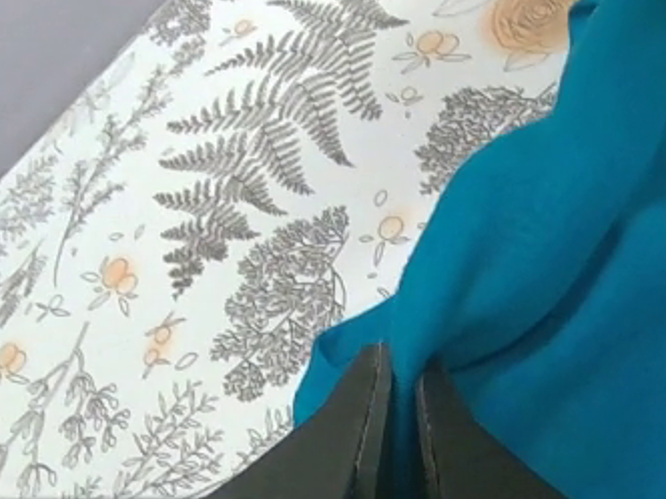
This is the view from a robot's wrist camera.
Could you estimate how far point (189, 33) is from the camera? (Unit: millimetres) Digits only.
380
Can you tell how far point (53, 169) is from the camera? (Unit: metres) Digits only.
0.379
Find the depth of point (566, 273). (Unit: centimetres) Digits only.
16.7
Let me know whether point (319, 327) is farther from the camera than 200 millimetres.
yes
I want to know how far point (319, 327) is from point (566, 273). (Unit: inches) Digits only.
4.5
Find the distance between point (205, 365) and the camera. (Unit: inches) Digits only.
11.1
